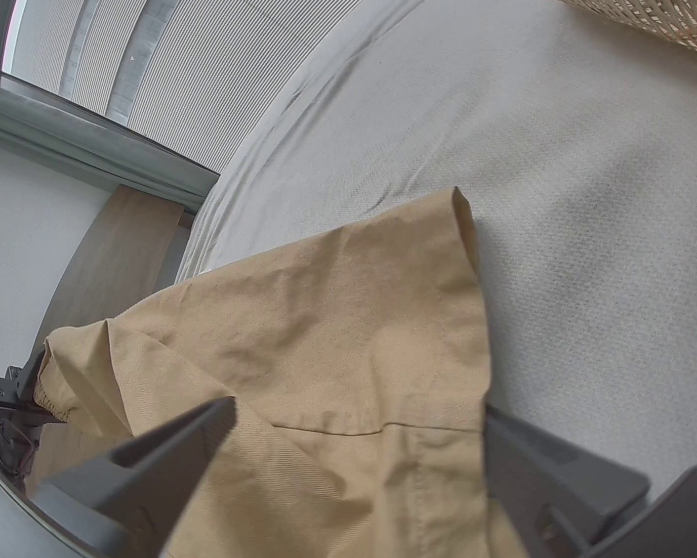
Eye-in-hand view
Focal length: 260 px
Does the point at [157, 84] appear deeper in the image than the point at [307, 395]? (yes/no)
yes
Depth estimate for the point at [185, 238], please. Answer in inches.
The depth is 48.8 inches.
What's the z-distance of the point at [502, 140] from the camera? Answer in inches.
Estimated at 4.3 inches.
Out of the point at [257, 56] and the point at [357, 196], which one is the farther away?
My answer is the point at [257, 56].
